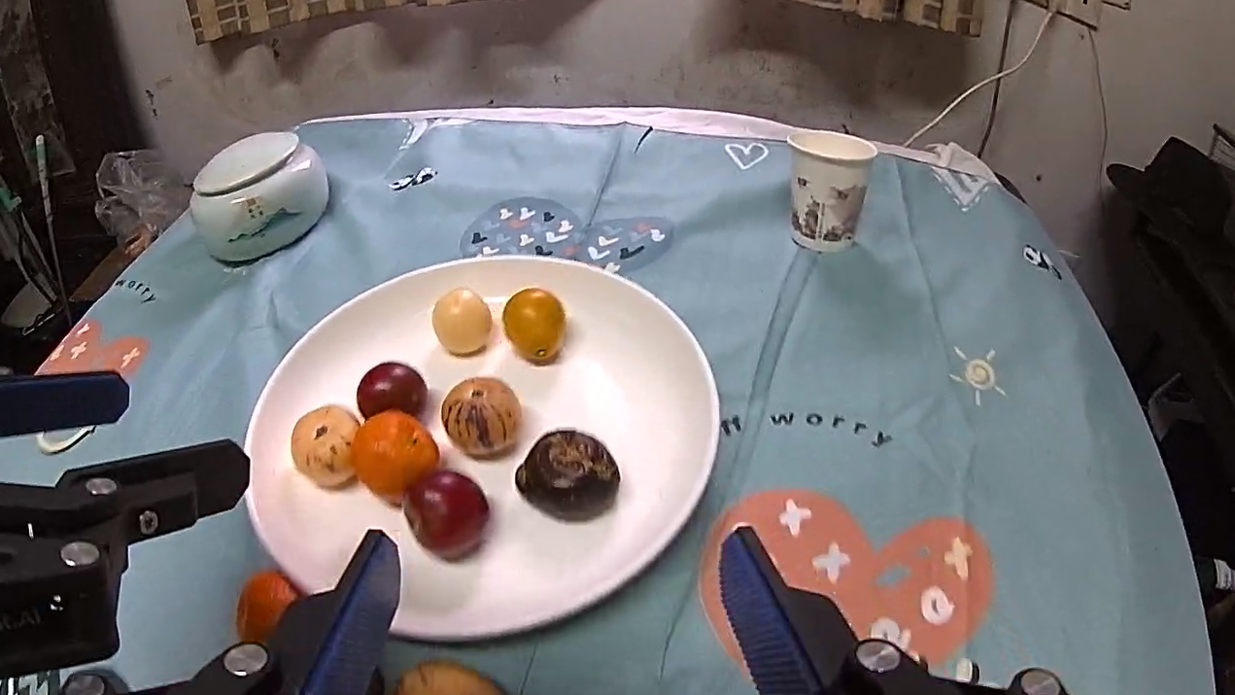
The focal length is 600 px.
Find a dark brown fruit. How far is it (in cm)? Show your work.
Position in the image: (569, 474)
Edges: (529, 449), (613, 504)
Span in pixels = sqrt((613 - 529)**2 + (504 - 449)**2) = 100 px
Physical span ~ 4.7 cm
Distance = focal length * physical span / span in pixels = 600 * 4.7 / 100 = 28.2 cm
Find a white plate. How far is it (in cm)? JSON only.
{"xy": [650, 375], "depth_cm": 33.2}
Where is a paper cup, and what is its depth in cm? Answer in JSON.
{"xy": [830, 191], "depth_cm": 38.9}
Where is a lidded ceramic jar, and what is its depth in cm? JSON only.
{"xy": [261, 195], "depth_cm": 44.0}
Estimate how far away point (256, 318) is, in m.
0.41
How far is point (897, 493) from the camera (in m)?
0.28
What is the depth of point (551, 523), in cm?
28.2
